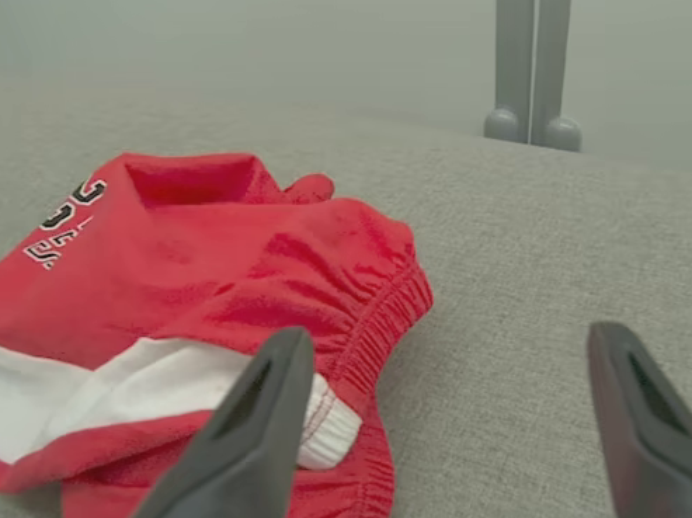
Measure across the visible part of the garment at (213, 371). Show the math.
Real size: about 13.6 cm
Edge pixels: (64, 503), (388, 219)
Size in pixels = sqrt((388 - 64)^2 + (503 - 219)^2) = 431 px
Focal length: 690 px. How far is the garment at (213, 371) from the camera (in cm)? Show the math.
Depth = focal length * real size / size in pixels = 690 * 13.6 / 431 = 21.8 cm
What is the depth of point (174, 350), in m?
0.194
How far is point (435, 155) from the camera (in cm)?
43.4
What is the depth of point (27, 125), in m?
0.484
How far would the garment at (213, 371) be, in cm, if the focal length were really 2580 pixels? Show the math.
Depth = focal length * real size / size in pixels = 2580 * 13.6 / 431 = 81.4 cm
